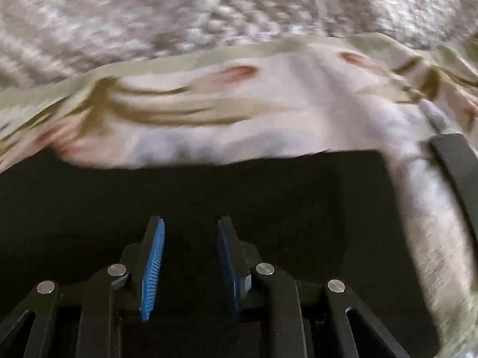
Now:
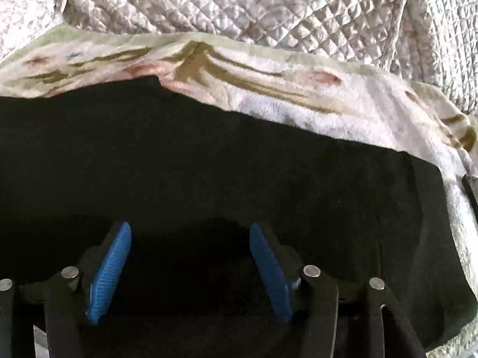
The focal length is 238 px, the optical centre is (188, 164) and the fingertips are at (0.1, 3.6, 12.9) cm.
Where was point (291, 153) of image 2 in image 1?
[178, 196]
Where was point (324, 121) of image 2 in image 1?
[226, 138]
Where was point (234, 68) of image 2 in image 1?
[135, 99]
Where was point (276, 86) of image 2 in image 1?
[177, 107]
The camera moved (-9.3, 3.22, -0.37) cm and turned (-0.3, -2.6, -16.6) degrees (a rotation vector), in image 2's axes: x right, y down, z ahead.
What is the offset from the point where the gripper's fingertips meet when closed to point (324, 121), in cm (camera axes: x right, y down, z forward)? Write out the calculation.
Match in image 1: (226, 138)
Lens distortion: too large to triangulate
Depth: about 21.9 cm
Right of the camera: about 14.3 cm
Down from the camera: about -4.5 cm
Offset = (right, down, depth) - fingertips = (14.3, -4.5, 21.9) - (0.1, 3.6, 12.9) = (14.2, -8.1, 9.0) cm
Between the fingers? no
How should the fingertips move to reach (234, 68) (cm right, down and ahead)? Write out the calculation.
Match in image 1: (135, 99)
Lens distortion: too large to triangulate
Depth: about 31.1 cm
Right of the camera: about 6.4 cm
Down from the camera: about -13.5 cm
Offset = (right, down, depth) - fingertips = (6.4, -13.5, 31.1) - (0.1, 3.6, 12.9) = (6.3, -17.1, 18.2) cm
Between the fingers? no
